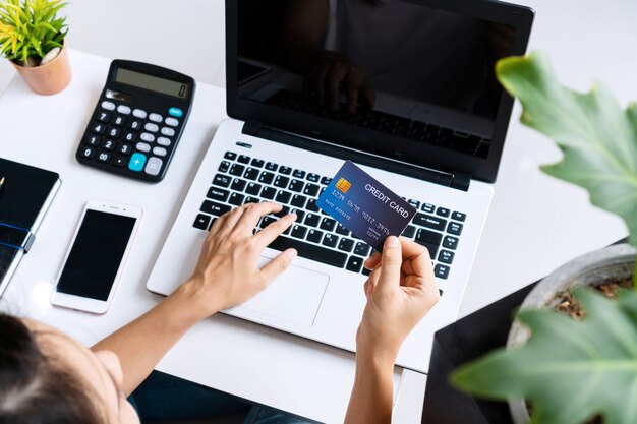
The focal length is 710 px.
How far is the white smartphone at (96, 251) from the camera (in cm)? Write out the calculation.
Opposite edges: (115, 203), (77, 311)
Real span parallel to the image plane ≈ 16.8 cm
Span in pixels = √((115 - 77)² + (311 - 203)²) = 114 px
Depth = focal length × real span / span in pixels = 710 × 16.8 / 114 = 104.6 cm
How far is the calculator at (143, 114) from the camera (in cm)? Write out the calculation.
Opposite edges: (158, 65), (116, 175)
Real span parallel to the image plane ≈ 18.6 cm
Span in pixels = √((158 - 116)² + (175 - 65)²) = 118 px
Depth = focal length × real span / span in pixels = 710 × 18.6 / 118 = 111.9 cm
